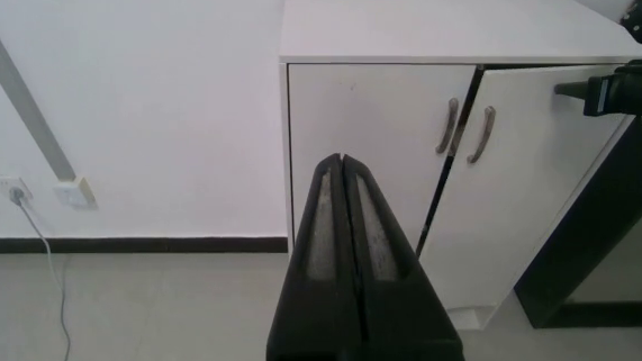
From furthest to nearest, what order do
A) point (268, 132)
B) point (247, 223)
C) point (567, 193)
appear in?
point (247, 223) → point (268, 132) → point (567, 193)

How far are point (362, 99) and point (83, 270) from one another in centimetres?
110.9

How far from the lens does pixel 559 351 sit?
106.7 centimetres

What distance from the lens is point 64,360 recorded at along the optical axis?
0.96 metres

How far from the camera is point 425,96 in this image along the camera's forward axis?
1.768 ft

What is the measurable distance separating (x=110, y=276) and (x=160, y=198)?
0.33 metres

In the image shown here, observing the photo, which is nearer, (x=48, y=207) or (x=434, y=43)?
(x=434, y=43)

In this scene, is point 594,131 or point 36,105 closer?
point 594,131

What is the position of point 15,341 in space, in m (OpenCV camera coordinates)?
(-0.862, 0.453, 1.002)

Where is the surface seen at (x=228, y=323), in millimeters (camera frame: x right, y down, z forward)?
(-270, 417, 1062)

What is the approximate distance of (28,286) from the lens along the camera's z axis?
43.86 inches

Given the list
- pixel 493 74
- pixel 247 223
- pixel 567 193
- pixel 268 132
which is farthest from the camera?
pixel 247 223

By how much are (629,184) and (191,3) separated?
3.143 feet

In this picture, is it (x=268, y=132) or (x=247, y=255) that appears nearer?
(x=268, y=132)

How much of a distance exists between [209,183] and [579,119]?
0.85m

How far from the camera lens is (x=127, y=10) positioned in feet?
2.36

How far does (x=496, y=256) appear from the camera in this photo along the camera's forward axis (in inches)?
32.92

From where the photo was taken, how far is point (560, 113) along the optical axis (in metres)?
0.58

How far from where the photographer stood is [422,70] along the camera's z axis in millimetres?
511

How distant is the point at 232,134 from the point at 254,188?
0.19m

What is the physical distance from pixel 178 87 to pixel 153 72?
0.06m

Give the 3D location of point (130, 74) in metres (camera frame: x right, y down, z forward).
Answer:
(-0.423, -0.235, 0.805)

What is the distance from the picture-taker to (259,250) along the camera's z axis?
48.02 inches
